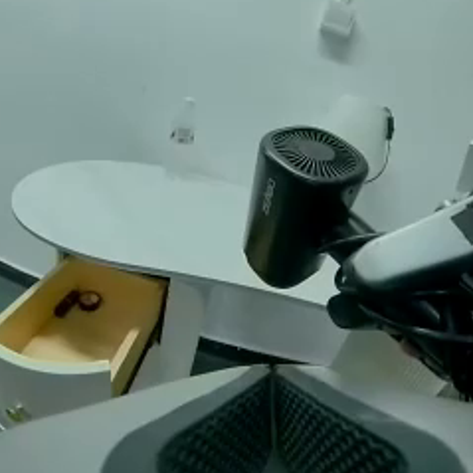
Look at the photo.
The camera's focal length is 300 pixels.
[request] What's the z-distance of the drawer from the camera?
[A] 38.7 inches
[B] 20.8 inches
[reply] B
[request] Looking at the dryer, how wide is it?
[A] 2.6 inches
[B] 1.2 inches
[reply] A
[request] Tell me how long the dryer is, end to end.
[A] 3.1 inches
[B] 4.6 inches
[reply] B
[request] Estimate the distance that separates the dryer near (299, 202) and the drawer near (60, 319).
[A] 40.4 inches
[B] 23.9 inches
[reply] B
